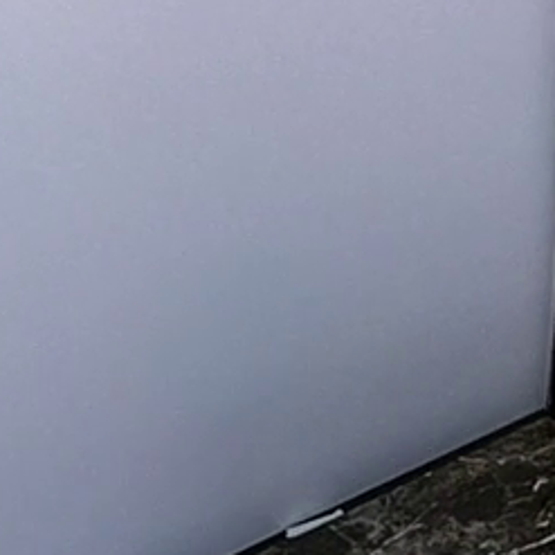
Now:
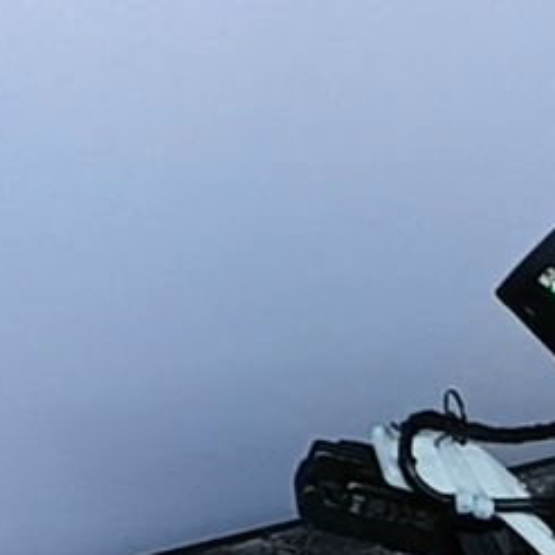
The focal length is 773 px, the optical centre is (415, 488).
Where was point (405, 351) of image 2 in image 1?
[341, 356]
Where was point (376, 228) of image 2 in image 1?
[287, 245]
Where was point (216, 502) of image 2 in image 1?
[188, 538]
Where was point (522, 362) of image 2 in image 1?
[460, 341]
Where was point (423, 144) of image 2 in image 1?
[317, 154]
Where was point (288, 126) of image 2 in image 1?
[179, 168]
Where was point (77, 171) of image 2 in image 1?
out of view
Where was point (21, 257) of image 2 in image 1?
out of view
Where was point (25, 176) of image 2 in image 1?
out of view
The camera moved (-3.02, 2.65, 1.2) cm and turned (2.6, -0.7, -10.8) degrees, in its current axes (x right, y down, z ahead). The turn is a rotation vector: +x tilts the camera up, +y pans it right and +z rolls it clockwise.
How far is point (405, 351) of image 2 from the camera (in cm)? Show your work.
Match in image 1: (341, 356)
Lens distortion: small
Without the rotation = (341, 356) rotated by (-2.6, 0.7, 10.8) degrees = (373, 381)
Shift in x = 373 - 405 = -32 px
Pixels from centre = 373 - 415 = -42 px
Depth = (focal length * move right - pixels from centre * move ahead) / shift = (773 * (-3.02) - (-42) * 1.2) / (-32) = (-2334.46 - (-50.4)) / (-32) = -2284.06 / (-32) = 71.4 cm
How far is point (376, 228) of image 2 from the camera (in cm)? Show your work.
Match in image 1: (287, 245)
Lens distortion: too large to triangulate
Depth ≈ 63.2 cm
